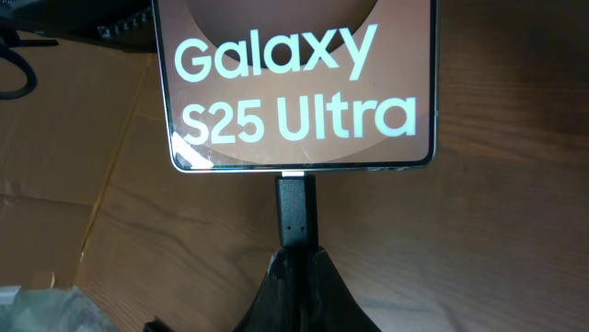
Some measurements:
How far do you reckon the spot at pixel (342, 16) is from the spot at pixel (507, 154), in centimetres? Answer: 33.7 centimetres.
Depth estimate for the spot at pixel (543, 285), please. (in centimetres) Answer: 28.3 centimetres.
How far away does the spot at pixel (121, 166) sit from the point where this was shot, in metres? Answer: 0.770 metres.
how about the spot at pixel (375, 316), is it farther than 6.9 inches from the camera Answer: Yes.
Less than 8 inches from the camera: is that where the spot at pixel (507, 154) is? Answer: No.
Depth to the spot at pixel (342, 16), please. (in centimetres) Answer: 7.5 centimetres.
